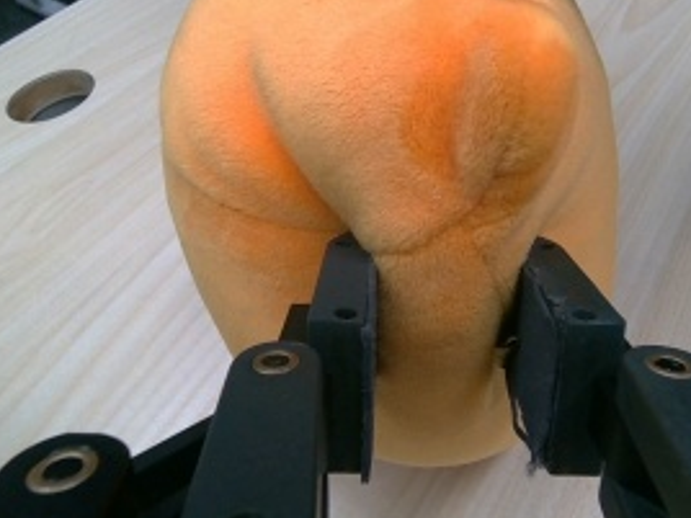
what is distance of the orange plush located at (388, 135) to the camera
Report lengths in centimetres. 8.1 centimetres.
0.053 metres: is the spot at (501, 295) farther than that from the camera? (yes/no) Yes.
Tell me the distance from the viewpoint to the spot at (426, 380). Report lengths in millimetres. 97 millimetres.
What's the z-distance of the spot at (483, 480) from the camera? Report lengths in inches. 6.5 inches.
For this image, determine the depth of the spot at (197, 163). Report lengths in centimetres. 9.9 centimetres.
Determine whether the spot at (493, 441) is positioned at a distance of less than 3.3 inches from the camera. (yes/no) No.
